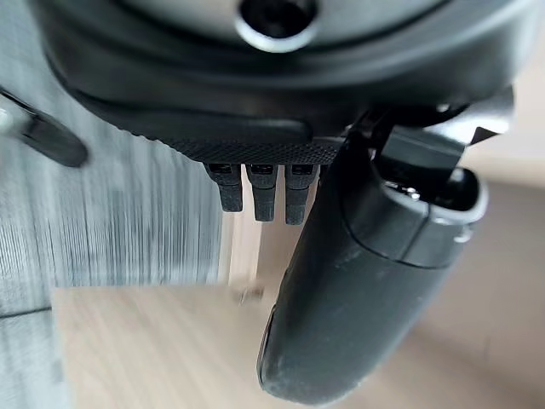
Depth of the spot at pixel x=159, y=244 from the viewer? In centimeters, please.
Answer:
70.8cm
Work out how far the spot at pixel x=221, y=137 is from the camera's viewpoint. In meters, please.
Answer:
0.068m
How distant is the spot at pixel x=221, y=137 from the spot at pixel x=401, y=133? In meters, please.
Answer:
0.044m
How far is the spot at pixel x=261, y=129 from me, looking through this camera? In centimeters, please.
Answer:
6.3cm
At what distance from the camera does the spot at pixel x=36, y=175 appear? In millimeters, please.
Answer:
510mm
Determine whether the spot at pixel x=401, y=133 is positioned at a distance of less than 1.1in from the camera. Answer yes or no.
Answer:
no
